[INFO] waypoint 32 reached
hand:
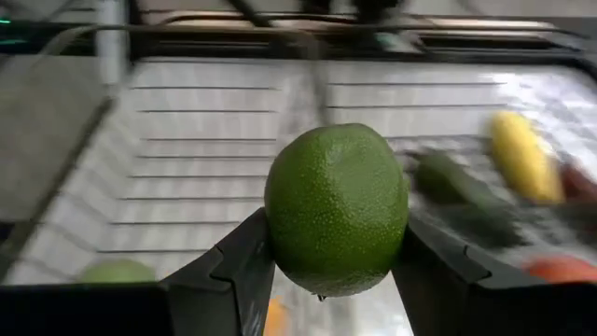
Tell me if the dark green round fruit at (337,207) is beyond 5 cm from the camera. yes
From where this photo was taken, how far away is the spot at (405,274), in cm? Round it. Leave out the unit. 9
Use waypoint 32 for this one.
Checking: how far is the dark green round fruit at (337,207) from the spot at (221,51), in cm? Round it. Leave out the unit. 46
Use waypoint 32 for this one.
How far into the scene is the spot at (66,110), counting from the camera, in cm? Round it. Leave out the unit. 38
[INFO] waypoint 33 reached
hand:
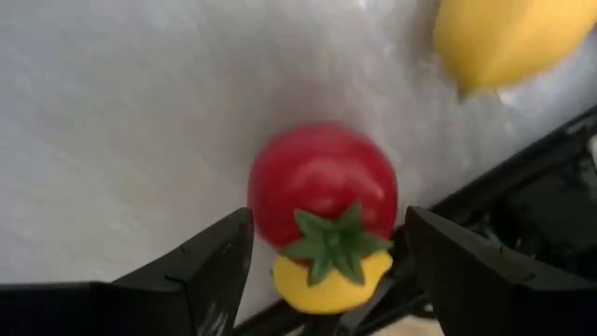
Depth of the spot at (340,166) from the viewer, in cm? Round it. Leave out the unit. 12
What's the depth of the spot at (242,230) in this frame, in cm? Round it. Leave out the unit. 9
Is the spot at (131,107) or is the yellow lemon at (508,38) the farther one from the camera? spot at (131,107)
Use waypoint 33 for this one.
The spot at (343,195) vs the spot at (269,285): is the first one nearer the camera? yes
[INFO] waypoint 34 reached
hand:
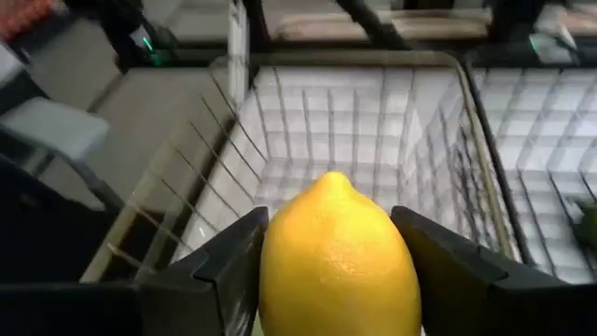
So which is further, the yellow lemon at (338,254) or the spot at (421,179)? spot at (421,179)
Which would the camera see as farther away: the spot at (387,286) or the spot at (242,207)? spot at (242,207)
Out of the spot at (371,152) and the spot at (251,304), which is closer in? spot at (251,304)
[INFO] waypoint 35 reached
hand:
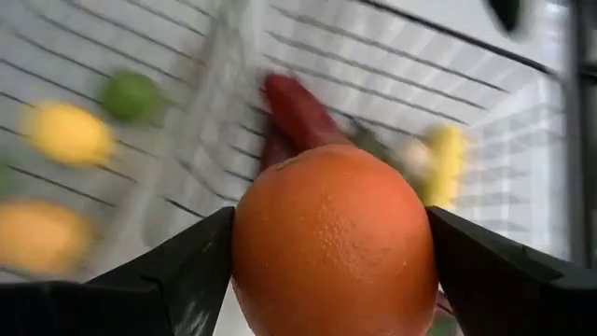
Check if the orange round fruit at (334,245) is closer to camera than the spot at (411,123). yes
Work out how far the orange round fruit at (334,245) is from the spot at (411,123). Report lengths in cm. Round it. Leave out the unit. 32
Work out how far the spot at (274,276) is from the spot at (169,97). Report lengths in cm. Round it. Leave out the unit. 28
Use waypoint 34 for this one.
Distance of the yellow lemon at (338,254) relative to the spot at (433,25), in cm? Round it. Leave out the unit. 47
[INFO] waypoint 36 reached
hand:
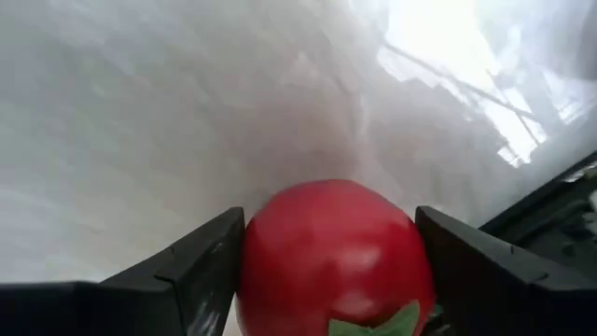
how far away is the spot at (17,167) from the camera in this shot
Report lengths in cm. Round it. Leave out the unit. 12
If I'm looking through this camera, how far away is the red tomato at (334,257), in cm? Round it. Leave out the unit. 8
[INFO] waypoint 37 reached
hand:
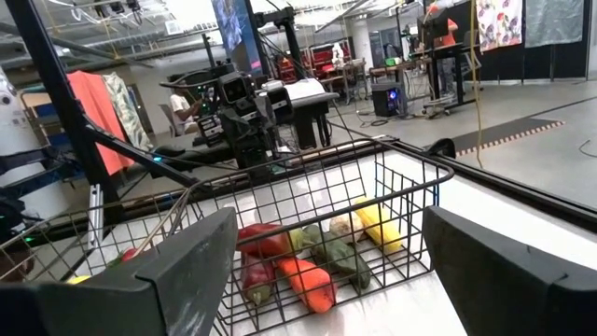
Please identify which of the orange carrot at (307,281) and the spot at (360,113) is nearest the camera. orange carrot at (307,281)
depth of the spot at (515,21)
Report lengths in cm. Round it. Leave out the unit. 502
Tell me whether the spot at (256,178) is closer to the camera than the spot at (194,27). yes
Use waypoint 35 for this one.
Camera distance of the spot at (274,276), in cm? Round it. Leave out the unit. 8
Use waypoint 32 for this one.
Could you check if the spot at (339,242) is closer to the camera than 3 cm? no
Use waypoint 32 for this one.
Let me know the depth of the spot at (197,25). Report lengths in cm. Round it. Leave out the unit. 48
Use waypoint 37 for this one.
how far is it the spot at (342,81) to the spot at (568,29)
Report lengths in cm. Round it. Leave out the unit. 350
